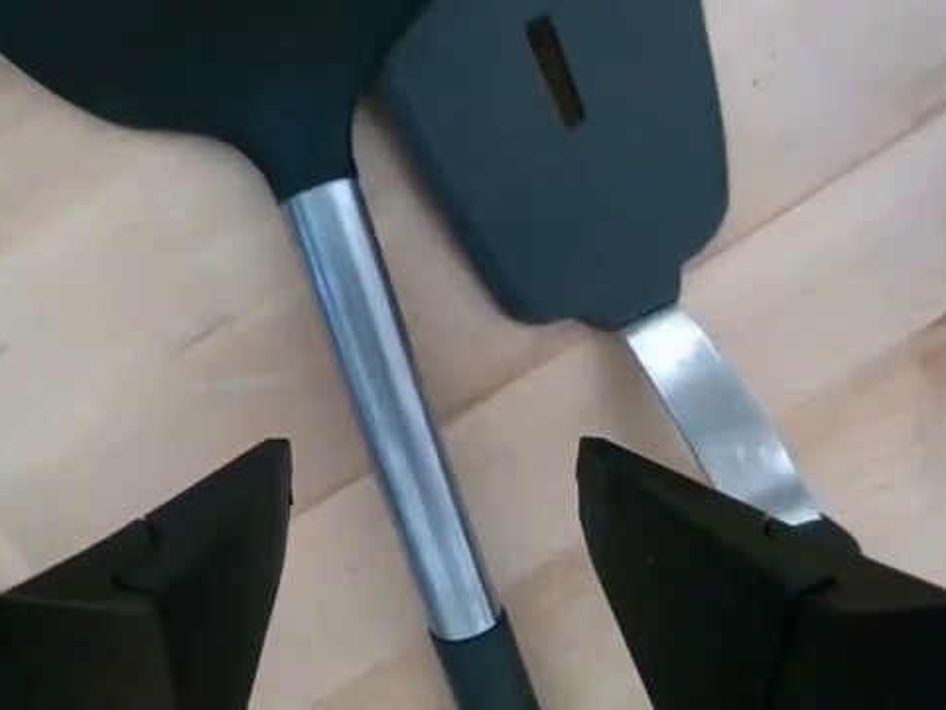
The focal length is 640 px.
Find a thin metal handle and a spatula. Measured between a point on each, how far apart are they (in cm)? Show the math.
Thin metal handle: pixel (324, 210), depth ≈ 14.8 cm
Spatula: pixel (245, 71), depth ≈ 14.6 cm
Offset across the image ≈ 3.6 cm
Depth offset = 14.8 - 14.6 = 0.2 cm
Straight-line distance = √(offset across the image² + depth offset²) = √(3.6² + 0.2²) = 3.6 cm
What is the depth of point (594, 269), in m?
0.16
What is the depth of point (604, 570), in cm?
9.5
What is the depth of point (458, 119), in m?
0.15
